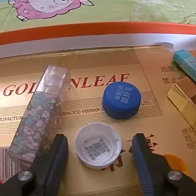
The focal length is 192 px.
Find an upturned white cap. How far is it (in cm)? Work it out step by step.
Position in the image: (99, 148)
Opposite edges: (98, 121), (98, 169)
Span in pixels = 169 - 121 = 48 px
Physical span: about 3.1 cm
Distance from the camera = focal length * physical span / span in pixels = 192 * 3.1 / 48 = 12.4 cm
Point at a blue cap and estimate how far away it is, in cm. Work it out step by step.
Position in the image: (121, 99)
Opposite edges: (102, 96), (140, 104)
Span in pixels = sqrt((140 - 102)^2 + (104 - 96)^2) = 39 px
Physical span: about 2.9 cm
Distance from the camera = focal length * physical span / span in pixels = 192 * 2.9 / 39 = 14.3 cm
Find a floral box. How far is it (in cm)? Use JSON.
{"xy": [40, 115], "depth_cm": 11.9}
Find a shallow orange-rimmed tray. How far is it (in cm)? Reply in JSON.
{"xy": [88, 27], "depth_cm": 17.2}
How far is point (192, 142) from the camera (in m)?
0.136
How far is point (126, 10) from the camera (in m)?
0.259
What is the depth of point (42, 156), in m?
0.094
